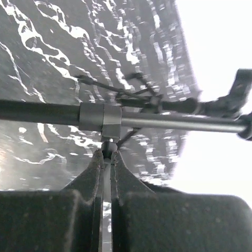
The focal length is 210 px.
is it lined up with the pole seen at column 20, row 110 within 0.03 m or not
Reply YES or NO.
NO
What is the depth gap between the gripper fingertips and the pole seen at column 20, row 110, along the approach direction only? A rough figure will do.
~0.02 m
